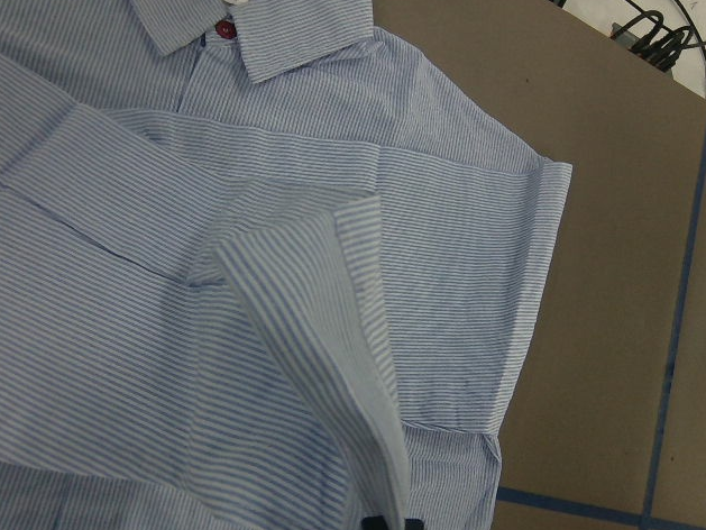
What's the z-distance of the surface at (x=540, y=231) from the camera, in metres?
0.395 metres.
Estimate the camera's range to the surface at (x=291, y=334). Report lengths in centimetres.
17.3 centimetres or so.
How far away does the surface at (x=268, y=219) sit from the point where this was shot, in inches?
Estimated at 10.1 inches.
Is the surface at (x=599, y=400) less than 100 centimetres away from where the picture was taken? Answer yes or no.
yes
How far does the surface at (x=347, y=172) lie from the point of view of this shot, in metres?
Roughly 0.363 metres.
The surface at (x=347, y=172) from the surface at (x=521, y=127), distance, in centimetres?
About 16.0 centimetres.
